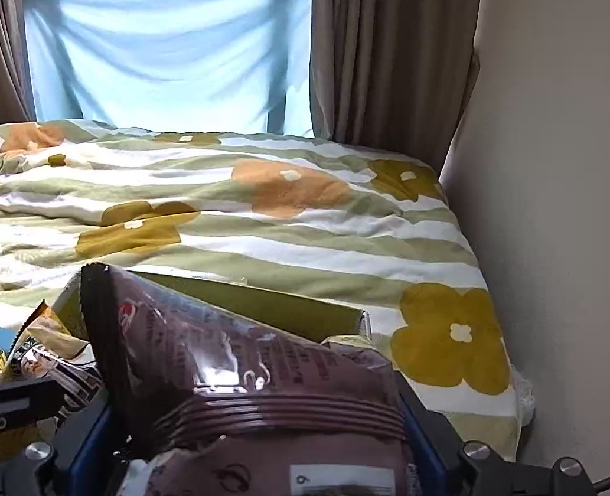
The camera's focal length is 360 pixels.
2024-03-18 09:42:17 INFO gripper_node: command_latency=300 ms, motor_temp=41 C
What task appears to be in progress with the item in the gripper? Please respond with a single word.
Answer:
Packing
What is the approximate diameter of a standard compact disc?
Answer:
About 12 centimetres
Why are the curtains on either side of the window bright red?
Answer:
The curtains are not bright red; they are a brownish-grey colour.
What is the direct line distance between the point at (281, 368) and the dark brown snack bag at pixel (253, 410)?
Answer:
approx. 0.5 in
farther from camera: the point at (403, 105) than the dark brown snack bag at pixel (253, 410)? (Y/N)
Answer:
Y
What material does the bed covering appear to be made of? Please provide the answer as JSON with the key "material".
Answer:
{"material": "fabric"}
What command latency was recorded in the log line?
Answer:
300 ms
